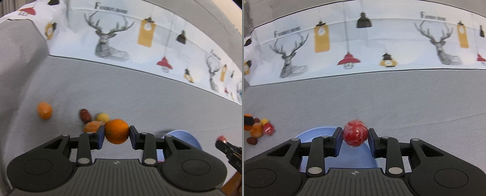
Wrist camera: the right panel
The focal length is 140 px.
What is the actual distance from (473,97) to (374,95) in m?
0.314

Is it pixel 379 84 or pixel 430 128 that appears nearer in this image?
pixel 430 128

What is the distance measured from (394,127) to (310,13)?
1.656 feet

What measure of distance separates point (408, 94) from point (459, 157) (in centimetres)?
20.9

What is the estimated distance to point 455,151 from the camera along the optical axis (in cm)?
22.6

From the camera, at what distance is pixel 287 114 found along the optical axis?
0.328 meters

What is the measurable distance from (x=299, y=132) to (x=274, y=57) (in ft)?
1.350

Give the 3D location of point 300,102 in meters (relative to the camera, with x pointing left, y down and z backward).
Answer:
(0.183, 0.012, -0.359)

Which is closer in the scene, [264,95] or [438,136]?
[438,136]

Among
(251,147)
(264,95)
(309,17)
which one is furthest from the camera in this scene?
(309,17)

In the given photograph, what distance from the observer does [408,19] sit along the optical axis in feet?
1.474

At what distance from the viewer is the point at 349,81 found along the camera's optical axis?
40.5 cm

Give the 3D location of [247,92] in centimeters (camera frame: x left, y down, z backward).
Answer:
(46.3, -2.5, -39.6)

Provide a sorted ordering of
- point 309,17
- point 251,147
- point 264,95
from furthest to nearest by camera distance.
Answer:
point 309,17 > point 264,95 > point 251,147

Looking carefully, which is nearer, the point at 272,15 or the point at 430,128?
the point at 430,128

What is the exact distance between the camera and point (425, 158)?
0.215ft

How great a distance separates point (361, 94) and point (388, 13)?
339 mm

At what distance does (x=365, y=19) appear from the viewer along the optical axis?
1.479 feet

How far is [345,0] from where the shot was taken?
420mm

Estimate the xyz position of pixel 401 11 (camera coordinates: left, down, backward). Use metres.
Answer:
(-0.147, -0.333, -0.439)

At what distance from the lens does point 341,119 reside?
0.312 metres

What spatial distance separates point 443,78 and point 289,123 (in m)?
0.475

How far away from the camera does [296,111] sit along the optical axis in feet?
1.100
